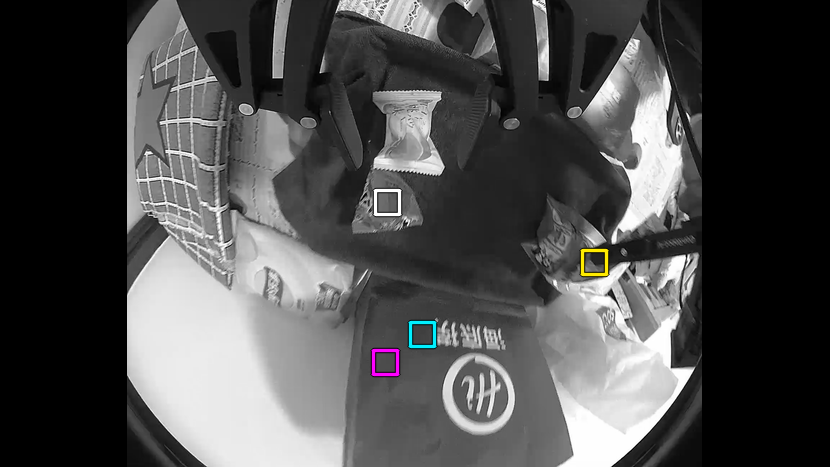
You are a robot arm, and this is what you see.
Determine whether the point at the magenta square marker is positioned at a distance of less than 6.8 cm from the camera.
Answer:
no
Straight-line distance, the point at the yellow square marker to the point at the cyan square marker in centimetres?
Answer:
17.5 cm
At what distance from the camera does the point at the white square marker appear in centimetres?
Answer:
16.0 cm
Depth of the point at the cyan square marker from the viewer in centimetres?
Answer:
18.2 cm
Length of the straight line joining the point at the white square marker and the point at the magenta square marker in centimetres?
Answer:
12.5 cm
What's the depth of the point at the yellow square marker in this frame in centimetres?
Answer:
14.8 cm
